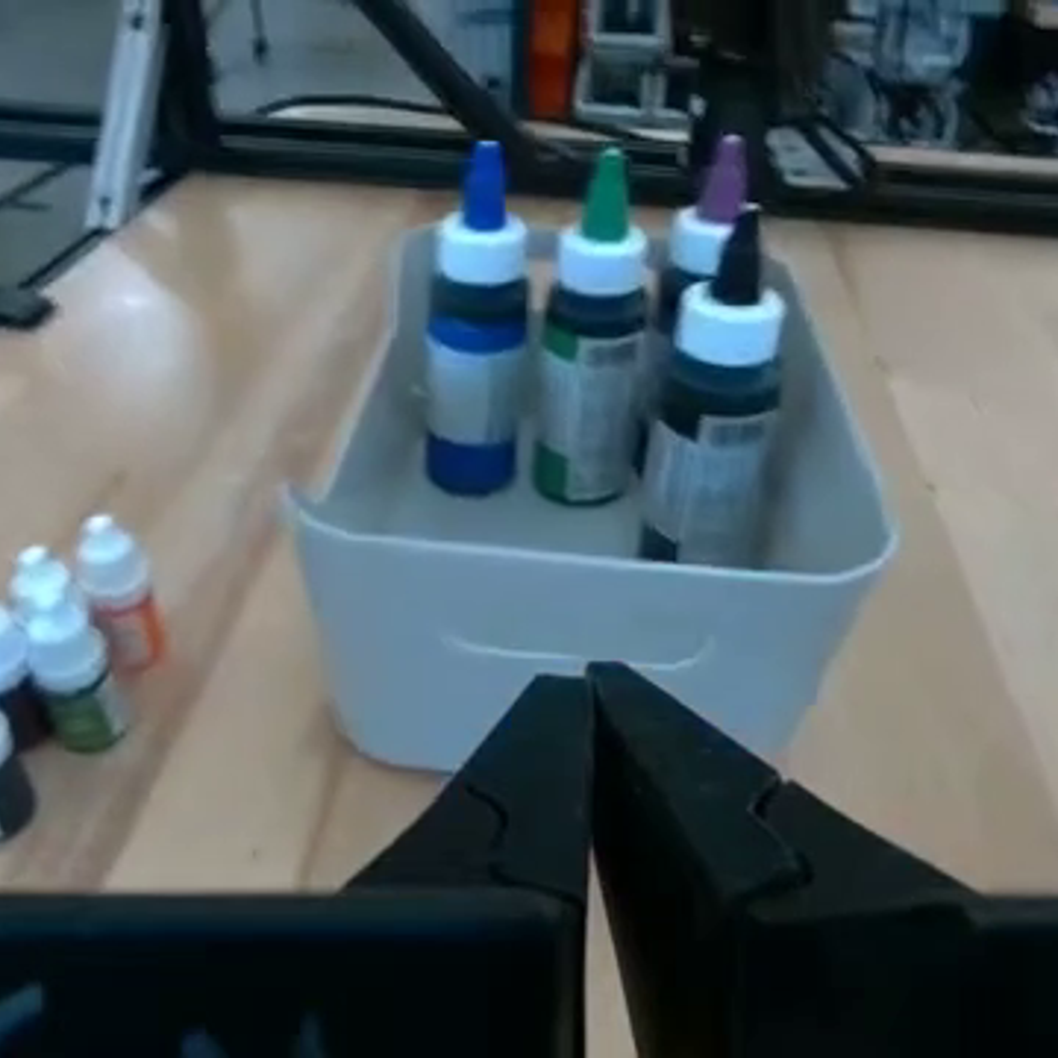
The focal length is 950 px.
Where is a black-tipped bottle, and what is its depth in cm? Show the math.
Position in the image: (718, 398)
Edges: (665, 379), (778, 395)
Size in the image = √((778 - 665)² + (395 - 379)²) = 114 px
Real size ≈ 3.2 cm
Distance from the camera = focal length · real size / size in the image = 950 · 3.2 / 114 = 26.7 cm
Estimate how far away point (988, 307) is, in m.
0.507
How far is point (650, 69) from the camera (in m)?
2.041
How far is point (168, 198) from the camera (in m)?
0.600
